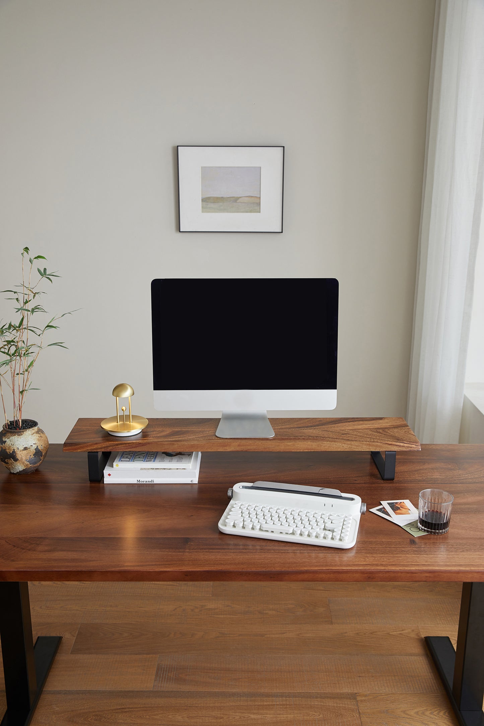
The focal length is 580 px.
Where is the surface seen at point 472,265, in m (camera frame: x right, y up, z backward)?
(0.95, 0.40, -2.38)

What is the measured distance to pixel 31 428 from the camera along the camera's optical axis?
5.65 feet

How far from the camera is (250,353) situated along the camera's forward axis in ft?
5.63

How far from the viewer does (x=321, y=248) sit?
10.1 feet

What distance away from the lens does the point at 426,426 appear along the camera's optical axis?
2689mm

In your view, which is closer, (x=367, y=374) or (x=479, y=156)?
(x=479, y=156)

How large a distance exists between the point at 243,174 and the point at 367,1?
101 cm

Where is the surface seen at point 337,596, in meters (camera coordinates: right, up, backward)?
(0.36, -0.87, -2.16)

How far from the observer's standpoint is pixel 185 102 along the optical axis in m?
2.94

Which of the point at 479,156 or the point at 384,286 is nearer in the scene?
the point at 479,156

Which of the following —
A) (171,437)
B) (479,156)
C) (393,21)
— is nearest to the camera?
(171,437)

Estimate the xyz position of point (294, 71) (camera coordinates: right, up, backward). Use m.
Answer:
(0.26, 1.45, -2.90)

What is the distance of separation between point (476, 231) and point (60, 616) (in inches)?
85.1

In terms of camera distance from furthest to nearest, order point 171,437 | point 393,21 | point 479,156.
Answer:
1. point 393,21
2. point 479,156
3. point 171,437

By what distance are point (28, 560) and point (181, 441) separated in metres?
0.52

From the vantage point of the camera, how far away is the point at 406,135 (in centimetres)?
295

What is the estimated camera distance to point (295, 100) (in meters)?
2.93

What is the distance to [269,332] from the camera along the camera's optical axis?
1.71 metres

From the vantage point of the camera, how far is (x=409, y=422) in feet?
10.1

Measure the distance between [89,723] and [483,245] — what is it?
2.23m

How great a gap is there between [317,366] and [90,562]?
0.83 metres

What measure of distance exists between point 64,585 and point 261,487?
112cm
